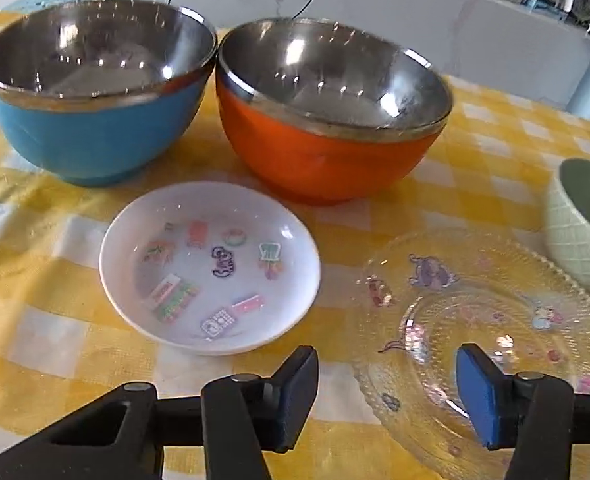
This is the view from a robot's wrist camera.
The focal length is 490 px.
Question: What distance is the point at x=173, y=374 from the camera at?
Answer: Its depth is about 7.4 inches.

Question: How far apart, point to point, are the point at x=173, y=374 and the point at x=424, y=337?
Answer: Looks like 4.5 inches.

Question: If I'm looking through this camera, how far away is the point at x=415, y=6?
Answer: Looks like 52.6 inches.

Question: Give me the range from the camera to the point at x=403, y=256.
Answer: Its depth is about 10.1 inches.

